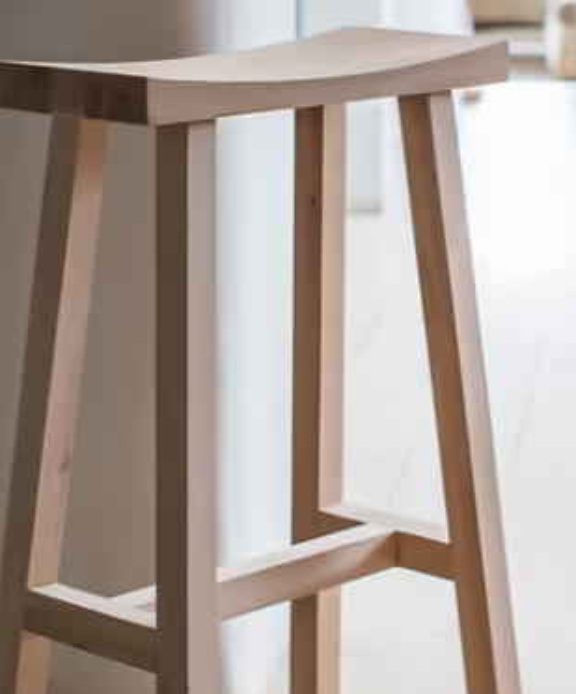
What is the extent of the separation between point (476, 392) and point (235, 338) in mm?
527

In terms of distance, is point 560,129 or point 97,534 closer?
point 97,534

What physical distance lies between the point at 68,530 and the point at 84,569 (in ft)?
0.15

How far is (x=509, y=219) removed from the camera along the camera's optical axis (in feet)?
28.6

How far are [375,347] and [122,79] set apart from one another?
4.02m

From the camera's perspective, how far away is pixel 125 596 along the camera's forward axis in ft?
9.79

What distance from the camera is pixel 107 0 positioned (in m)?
3.19

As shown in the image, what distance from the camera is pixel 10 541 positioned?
2.89 m

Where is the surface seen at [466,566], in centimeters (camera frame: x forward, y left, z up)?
(305, -18, -22)

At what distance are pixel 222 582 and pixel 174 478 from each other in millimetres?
264

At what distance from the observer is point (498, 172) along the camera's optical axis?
32.4 feet

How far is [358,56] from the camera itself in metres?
2.89

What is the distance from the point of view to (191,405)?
8.48ft

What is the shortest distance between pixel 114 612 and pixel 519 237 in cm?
567

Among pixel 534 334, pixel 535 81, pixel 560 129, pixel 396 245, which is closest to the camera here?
pixel 534 334

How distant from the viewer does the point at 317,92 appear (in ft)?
8.57

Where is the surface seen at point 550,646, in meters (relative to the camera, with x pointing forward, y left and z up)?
(3.98, -0.34, -0.39)

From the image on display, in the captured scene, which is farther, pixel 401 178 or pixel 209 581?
pixel 401 178

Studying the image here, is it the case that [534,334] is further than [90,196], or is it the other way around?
[534,334]

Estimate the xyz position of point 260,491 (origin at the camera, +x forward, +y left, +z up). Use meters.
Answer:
(3.66, 0.03, -0.17)

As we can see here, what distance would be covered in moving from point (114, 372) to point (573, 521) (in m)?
1.59

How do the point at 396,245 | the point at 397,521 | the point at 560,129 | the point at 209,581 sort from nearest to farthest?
the point at 209,581
the point at 397,521
the point at 396,245
the point at 560,129

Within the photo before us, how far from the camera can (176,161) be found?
8.28ft
